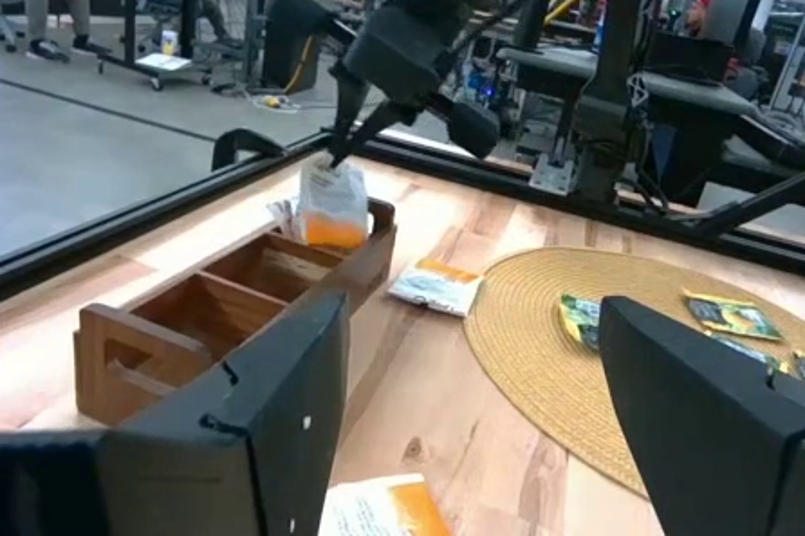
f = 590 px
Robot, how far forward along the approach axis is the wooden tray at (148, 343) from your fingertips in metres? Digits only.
0.170
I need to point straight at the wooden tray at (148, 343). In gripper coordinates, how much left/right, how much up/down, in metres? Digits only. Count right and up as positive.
-0.160, -0.114
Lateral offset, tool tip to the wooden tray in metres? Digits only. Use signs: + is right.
-0.160
